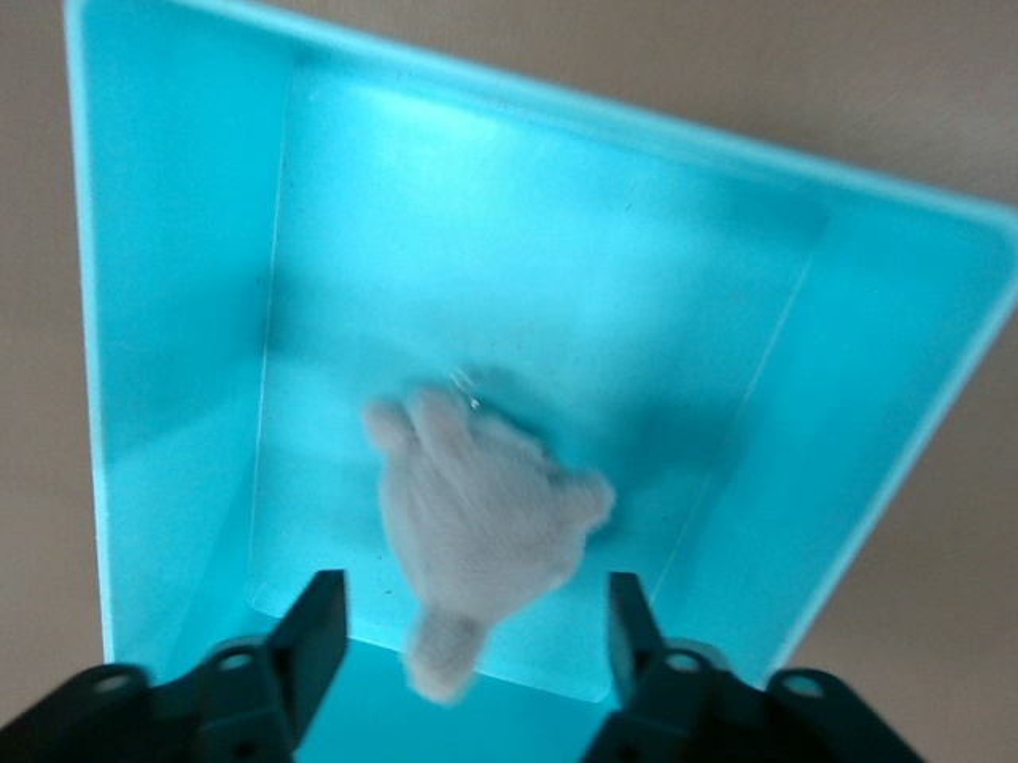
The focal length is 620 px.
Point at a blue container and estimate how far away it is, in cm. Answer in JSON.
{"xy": [334, 218], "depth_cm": 25.7}
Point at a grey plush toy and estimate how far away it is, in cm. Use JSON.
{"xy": [485, 517], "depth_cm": 24.1}
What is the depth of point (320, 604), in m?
0.138
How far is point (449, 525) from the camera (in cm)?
24.3
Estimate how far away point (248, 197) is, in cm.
23.3
